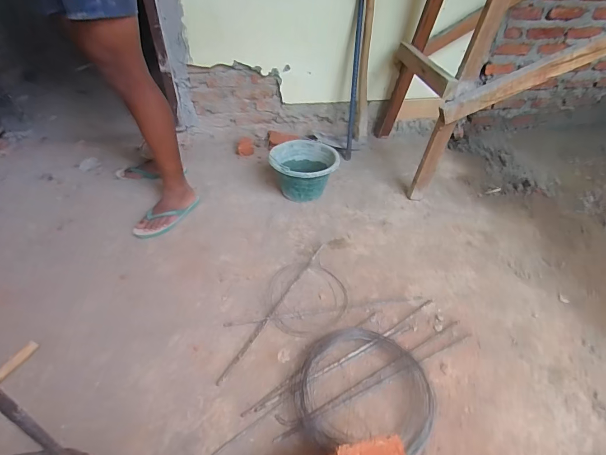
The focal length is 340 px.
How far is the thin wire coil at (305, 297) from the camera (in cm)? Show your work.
Edges: (267, 300), (349, 300)
True size ≈ 23.5 cm
Apparent size = 349 - 267 = 82 px
Distance from the camera = focal length × true size / apparent size = 340 × 23.5 / 82 = 97.4 cm
